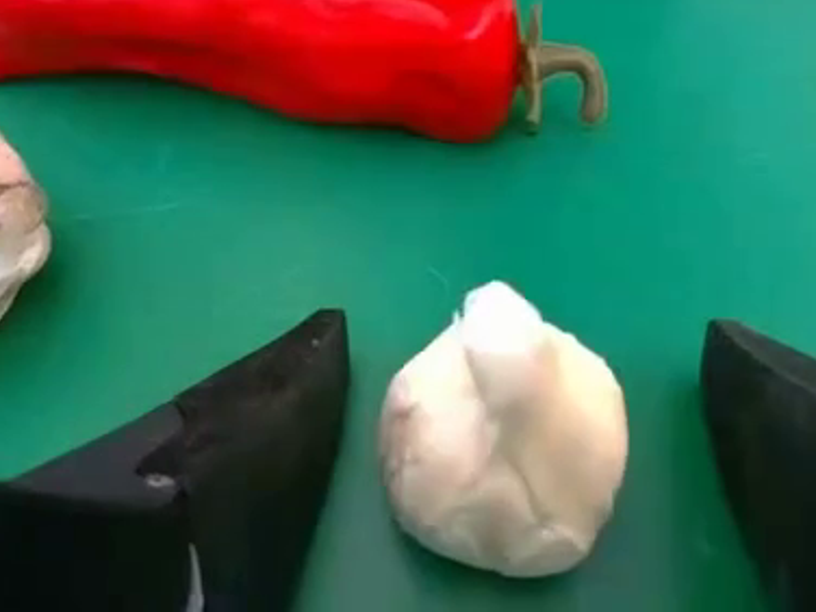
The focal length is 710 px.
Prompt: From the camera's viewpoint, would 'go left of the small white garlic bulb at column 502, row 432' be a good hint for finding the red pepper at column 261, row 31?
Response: Yes

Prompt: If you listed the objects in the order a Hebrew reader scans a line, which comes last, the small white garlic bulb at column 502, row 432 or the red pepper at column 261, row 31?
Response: The red pepper

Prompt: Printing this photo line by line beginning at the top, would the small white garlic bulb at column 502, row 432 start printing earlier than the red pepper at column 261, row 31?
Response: No

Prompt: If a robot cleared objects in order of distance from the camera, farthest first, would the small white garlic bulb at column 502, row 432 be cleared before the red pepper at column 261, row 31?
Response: No

